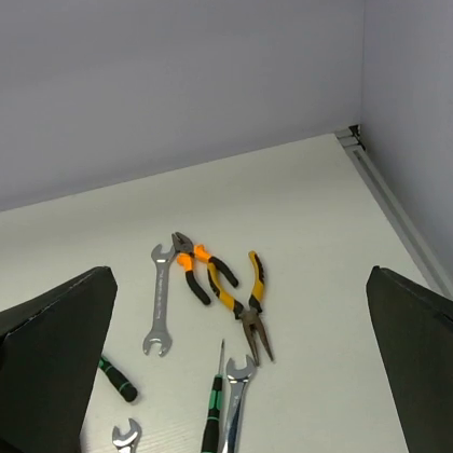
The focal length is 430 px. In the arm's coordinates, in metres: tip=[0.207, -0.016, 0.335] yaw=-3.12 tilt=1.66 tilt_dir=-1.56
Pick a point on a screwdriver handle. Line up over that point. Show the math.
Screwdriver handle: at (211, 434)
Going straight down, the gripper lands: below the image
Gap right in the image: about -0.084 m
Gap up in the image: about 0.060 m
Image right, in the arm's axes = (cos(yaw), sin(yaw)) = (cos(-3.12), sin(-3.12)) = (-1.000, -0.022)
Image up, in the arm's axes = (-sin(yaw), cos(yaw)) = (0.022, -1.000)
Move = gap right * image right + gap up * image up = -0.084 * (-1.000, -0.022) + 0.060 * (0.022, -1.000) = (0.085, -0.058) m
New position = tip + move = (0.207, -0.016) + (0.085, -0.058) = (0.292, -0.074) m
Length of the move = sqrt(0.085^2 + (-0.058)^2) = 0.103 m
Lined up before the move (within 0.02 m)? 0.103 >= 0.02, so no
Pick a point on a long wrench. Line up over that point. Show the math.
Long wrench: at (159, 334)
Going straight down, the gripper lands: below the image
Gap right in the image: about -0.159 m
Gap up in the image: about 0.184 m
Image right, in the arm's axes = (cos(yaw), sin(yaw)) = (cos(-3.12), sin(-3.12)) = (-1.000, -0.022)
Image up, in the arm's axes = (-sin(yaw), cos(yaw)) = (0.022, -1.000)
Move = gap right * image right + gap up * image up = -0.159 * (-1.000, -0.022) + 0.184 * (0.022, -1.000) = (0.163, -0.181) m
New position = tip + move = (0.207, -0.016) + (0.163, -0.181) = (0.370, -0.197) m
Length of the move = sqrt(0.163^2 + (-0.181)^2) = 0.244 m
Lined up before the move (within 0.02 m)? 0.244 >= 0.02, so no
